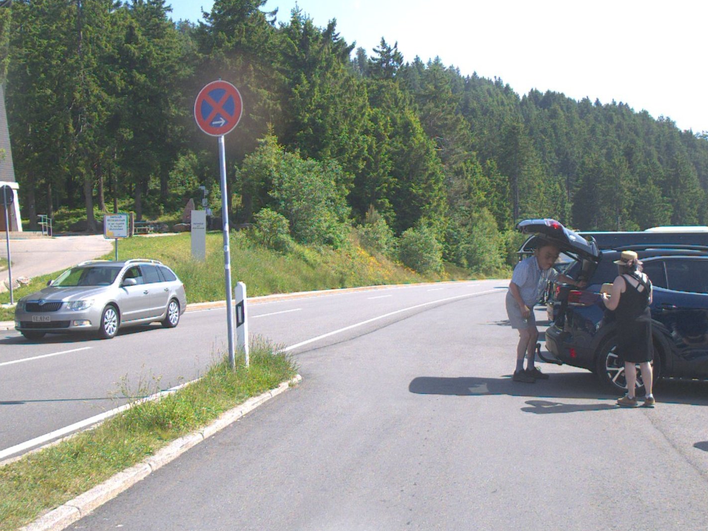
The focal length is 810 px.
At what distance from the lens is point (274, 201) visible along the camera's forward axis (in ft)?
173

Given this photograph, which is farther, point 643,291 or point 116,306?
point 116,306

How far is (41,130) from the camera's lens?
63.7 meters

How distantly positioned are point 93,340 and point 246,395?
25.6 ft

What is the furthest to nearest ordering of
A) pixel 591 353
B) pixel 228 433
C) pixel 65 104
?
pixel 65 104, pixel 591 353, pixel 228 433

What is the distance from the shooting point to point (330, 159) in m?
61.5

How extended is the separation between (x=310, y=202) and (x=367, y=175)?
25326 millimetres

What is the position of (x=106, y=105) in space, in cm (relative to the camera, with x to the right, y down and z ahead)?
(-2022, -1246, 6598)

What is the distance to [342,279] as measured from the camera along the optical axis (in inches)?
1992

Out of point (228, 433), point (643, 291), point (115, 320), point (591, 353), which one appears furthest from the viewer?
point (115, 320)

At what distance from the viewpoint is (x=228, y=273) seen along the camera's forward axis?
3575cm

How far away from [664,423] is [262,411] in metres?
3.87

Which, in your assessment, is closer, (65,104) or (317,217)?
(317,217)

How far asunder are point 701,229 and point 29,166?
49.5 m

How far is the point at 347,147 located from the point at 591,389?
6300 centimetres

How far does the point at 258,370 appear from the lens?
8.90 metres

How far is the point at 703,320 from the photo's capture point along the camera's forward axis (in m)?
9.01

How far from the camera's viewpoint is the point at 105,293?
1566 cm

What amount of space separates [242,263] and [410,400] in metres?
32.2

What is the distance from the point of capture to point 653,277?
8399 mm

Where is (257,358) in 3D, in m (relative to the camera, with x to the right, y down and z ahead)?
(-1.10, 1.01, 9.17)

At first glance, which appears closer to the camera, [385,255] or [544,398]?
[544,398]

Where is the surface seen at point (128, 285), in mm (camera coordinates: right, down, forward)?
(-4569, 381, 16359)
